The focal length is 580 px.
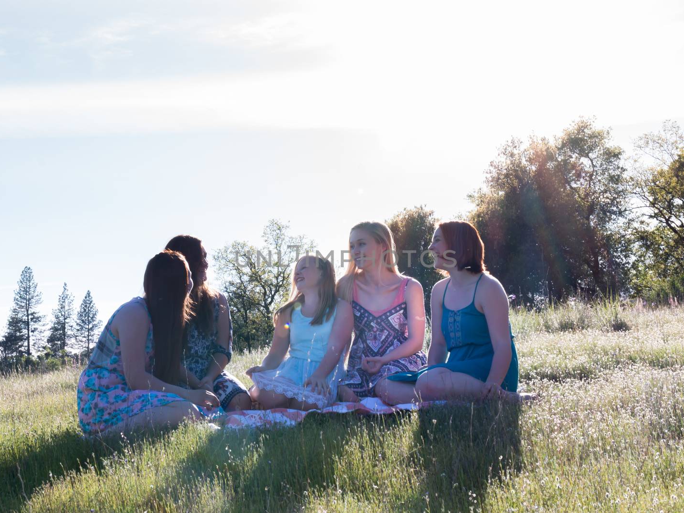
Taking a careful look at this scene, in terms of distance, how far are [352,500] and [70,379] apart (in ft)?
30.3

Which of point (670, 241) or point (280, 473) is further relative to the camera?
point (670, 241)

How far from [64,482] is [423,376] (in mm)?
3123

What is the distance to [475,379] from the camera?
5.46 metres

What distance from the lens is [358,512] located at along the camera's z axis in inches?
118

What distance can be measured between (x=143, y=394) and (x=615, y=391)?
4226mm

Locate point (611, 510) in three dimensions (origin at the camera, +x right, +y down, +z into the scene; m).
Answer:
(1.30, 1.22, 2.81)

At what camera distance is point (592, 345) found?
8572 millimetres

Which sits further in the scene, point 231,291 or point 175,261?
point 231,291

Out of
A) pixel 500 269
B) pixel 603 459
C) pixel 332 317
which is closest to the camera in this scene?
pixel 603 459

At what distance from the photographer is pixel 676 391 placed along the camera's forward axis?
17.1 ft

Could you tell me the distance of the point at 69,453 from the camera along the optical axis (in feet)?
15.5

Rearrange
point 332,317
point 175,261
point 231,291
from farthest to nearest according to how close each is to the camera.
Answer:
point 231,291, point 332,317, point 175,261

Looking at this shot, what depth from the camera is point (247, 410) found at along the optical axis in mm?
5839

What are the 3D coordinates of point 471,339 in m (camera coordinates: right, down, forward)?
(1.27, 0.82, 5.71)

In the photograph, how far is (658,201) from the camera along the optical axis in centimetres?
3166

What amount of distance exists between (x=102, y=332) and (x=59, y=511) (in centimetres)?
217

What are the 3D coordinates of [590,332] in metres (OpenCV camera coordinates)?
(4.37, 1.34, 10.27)

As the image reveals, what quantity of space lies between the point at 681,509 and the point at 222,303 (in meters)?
4.63

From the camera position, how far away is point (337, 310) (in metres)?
6.26

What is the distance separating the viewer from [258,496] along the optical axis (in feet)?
10.9

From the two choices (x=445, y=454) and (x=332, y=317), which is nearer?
(x=445, y=454)

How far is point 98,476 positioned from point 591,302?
13375 mm
